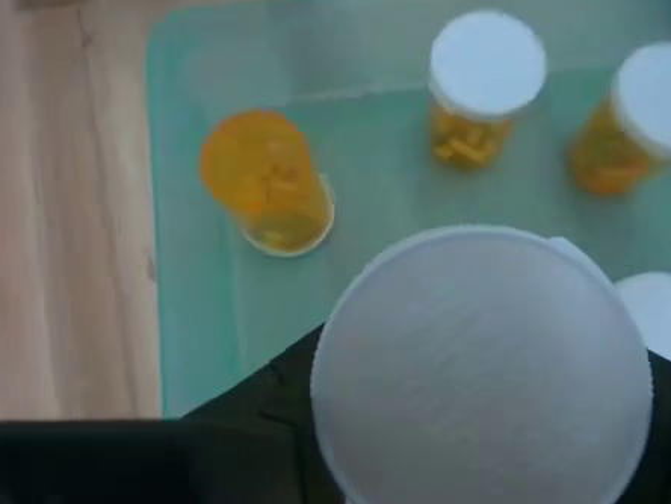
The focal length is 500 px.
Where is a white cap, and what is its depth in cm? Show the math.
Pixel: (488, 59)
Endpoints: (431, 65), (546, 65)
Apparent span = 546 - 431 = 115 px
Real span ≈ 4.7 cm
Distance = focal length · real span / apparent span = 500 · 4.7 / 115 = 20.4 cm
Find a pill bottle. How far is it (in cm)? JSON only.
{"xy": [664, 114], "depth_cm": 20.4}
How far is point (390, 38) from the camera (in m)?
0.261
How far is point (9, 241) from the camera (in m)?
0.235
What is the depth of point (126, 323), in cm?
22.8
